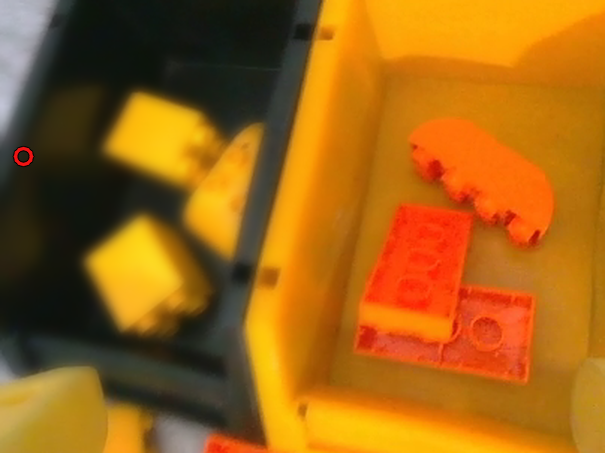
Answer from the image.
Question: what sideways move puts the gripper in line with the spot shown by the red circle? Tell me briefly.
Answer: 0.123 metres left, more or less.

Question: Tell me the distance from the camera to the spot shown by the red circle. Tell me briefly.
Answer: That's 0.231 metres.

